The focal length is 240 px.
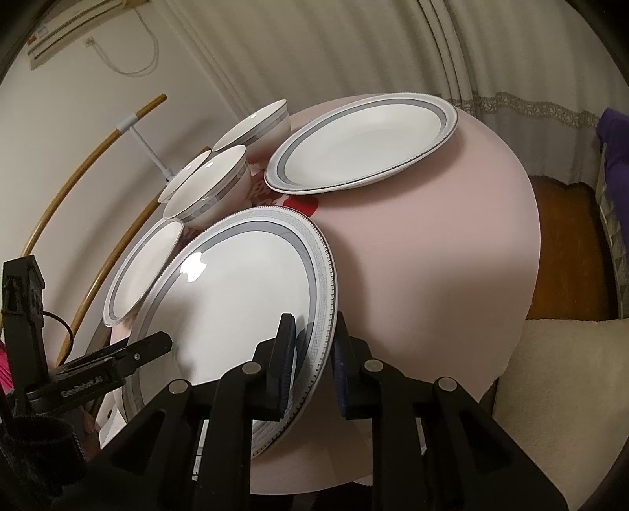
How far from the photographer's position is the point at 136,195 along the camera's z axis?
1068 millimetres

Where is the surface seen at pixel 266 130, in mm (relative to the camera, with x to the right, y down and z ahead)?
(-47, -141, 239)

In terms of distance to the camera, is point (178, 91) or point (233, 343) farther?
point (178, 91)

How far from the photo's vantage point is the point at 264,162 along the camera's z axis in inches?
10.97

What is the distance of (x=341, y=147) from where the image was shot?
23.9 cm

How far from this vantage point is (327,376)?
0.105 m

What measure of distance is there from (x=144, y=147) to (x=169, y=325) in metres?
1.172

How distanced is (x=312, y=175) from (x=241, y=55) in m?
1.302

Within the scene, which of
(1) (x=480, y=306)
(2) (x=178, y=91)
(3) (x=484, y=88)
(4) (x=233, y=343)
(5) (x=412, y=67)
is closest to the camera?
(1) (x=480, y=306)

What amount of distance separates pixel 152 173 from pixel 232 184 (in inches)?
51.45

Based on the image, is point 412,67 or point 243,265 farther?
point 412,67

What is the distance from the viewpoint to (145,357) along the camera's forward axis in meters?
0.143

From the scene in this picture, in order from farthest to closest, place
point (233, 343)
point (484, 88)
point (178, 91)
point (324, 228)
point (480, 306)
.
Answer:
point (178, 91)
point (484, 88)
point (324, 228)
point (233, 343)
point (480, 306)

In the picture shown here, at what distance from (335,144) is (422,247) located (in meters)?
0.172

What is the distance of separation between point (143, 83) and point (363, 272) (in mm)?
1670

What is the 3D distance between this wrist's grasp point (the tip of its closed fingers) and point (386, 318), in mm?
41

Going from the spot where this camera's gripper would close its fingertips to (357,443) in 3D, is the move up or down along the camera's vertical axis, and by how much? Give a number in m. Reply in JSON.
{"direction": "down", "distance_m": 0.042}

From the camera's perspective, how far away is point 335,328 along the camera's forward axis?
98 mm

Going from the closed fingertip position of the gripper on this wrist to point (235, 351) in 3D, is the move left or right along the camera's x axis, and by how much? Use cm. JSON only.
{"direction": "left", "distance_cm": 4.7}

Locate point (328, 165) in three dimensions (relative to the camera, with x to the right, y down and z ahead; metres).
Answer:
(0.018, -0.090, 0.223)

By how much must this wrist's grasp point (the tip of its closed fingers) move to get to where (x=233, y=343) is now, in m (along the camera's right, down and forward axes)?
(-0.050, 0.018, 0.014)

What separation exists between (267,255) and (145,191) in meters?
1.347

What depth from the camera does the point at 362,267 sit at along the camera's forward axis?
13.6cm

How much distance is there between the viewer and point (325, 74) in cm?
88.7

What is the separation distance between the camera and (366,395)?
0.065 m

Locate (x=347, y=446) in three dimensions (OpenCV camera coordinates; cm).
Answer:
(1.6, 8.1, 8.0)

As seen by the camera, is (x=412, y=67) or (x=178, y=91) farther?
(x=178, y=91)
